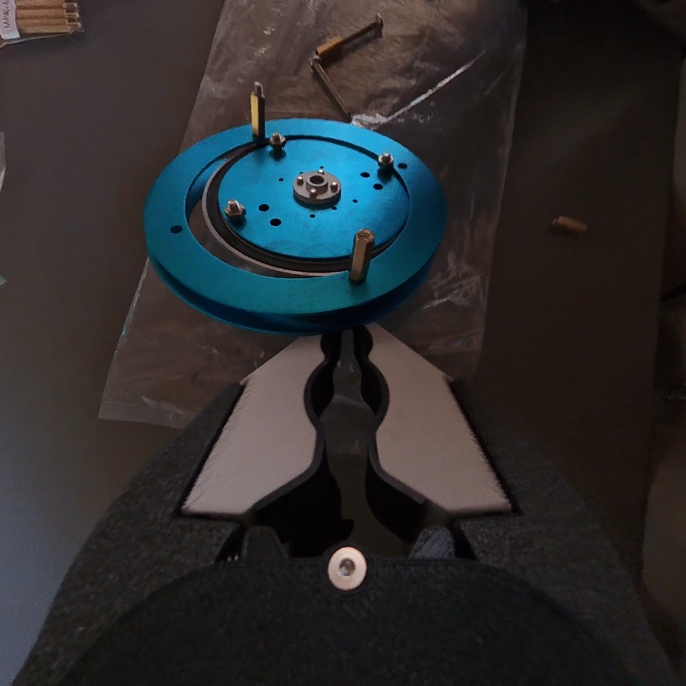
Need the farther of pixel x=100, y=534 and the grey table at x=79, y=88 from the camera. The grey table at x=79, y=88.
At what distance from the camera does the blue turntable disc assembly at x=298, y=224 appear? No need to be exact. 13 centimetres.
Of the two, pixel x=388, y=234 and pixel x=243, y=520, which is closest to the camera? Pixel x=243, y=520.
What's the front-to-back distance from pixel x=372, y=490 to pixel x=181, y=338, relative to the camera? No need to be exact. 10 centimetres.
For this image, determine the depth of pixel x=70, y=149. No need to be exact. 19 centimetres.
please estimate depth for pixel x=108, y=308
No need to be exact. 18 centimetres.
